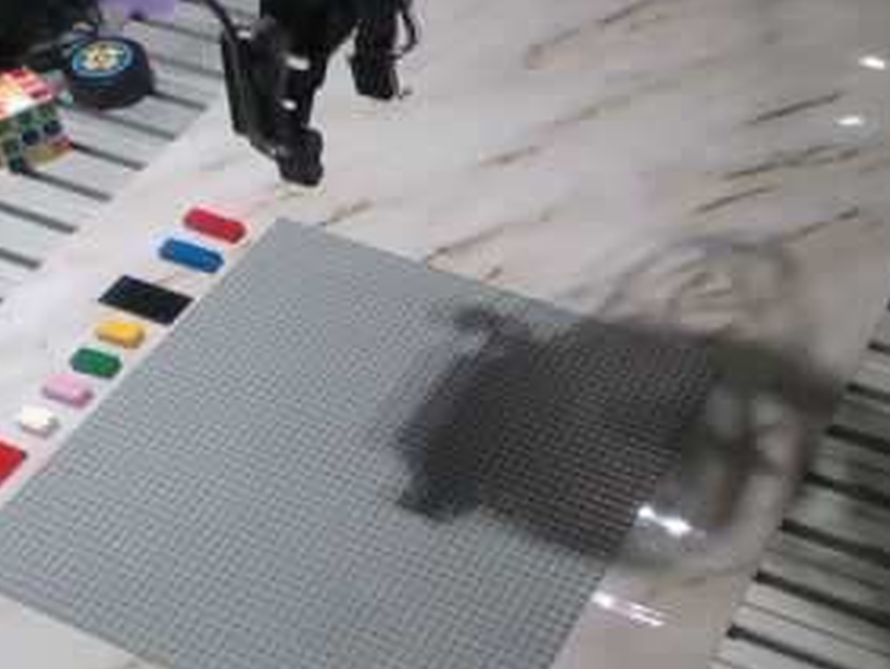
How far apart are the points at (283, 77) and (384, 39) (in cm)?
9.1
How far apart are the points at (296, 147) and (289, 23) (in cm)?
7.0
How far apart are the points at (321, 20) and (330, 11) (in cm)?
0.7
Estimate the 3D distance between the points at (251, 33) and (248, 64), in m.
0.015
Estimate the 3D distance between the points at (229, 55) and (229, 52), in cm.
0.2
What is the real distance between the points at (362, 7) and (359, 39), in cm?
5.5
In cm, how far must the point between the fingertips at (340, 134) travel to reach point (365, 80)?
4.4
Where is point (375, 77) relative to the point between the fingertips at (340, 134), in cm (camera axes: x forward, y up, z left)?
1.7, 3.7, -1.8
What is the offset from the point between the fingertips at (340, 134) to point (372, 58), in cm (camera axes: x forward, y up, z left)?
0.8, 4.5, -1.7
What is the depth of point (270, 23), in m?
0.724
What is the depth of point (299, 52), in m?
0.753
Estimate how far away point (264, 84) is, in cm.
72.3
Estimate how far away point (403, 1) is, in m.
0.821
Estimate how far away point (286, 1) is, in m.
0.724
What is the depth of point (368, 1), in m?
0.778
